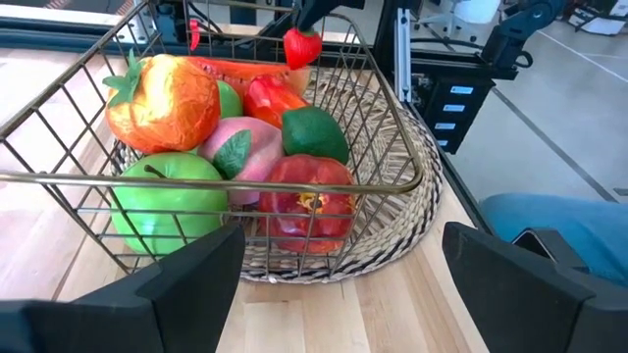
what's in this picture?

a wire basket full of fake-looking fruit and veg sits by a woven mat on a wooden table, with black gripper fingers in the foreground and robot parts behind.

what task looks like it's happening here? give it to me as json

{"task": "moving a toy strawberry into or out of a wire basket of fake produce with a robot arm"}

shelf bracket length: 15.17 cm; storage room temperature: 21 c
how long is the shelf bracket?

15.17 cm

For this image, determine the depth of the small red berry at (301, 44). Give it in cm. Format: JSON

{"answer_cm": 31.7}

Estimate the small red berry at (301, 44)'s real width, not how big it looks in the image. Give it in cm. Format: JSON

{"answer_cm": 3.8}

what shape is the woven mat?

it looks round.

